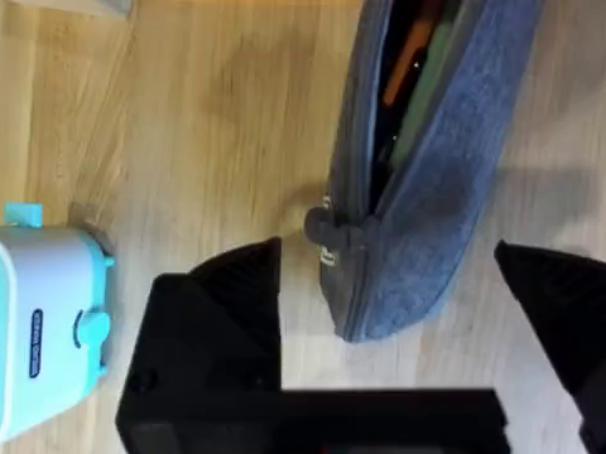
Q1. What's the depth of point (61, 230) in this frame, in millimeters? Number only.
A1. 310

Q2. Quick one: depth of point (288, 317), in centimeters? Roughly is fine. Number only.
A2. 31

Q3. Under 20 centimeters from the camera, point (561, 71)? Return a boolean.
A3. false

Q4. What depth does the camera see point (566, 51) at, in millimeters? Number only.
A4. 260

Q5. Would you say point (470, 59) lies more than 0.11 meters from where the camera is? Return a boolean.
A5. true

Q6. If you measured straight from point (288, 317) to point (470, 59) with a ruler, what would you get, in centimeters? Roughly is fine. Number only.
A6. 19

